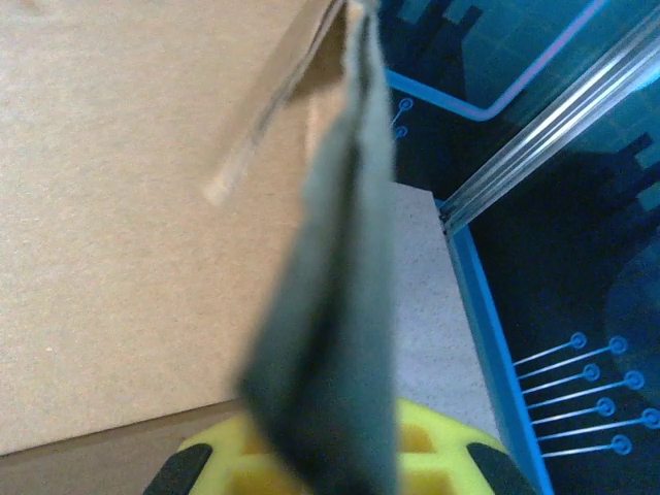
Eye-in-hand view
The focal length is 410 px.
| farther from lens, pixel (x=585, y=93) or pixel (x=500, y=324) | pixel (x=500, y=324) |
| distance camera to pixel (x=574, y=375) | 45.9 centimetres |
| depth order pixel (x=503, y=328) vs pixel (x=645, y=413) - farther | pixel (x=503, y=328) |
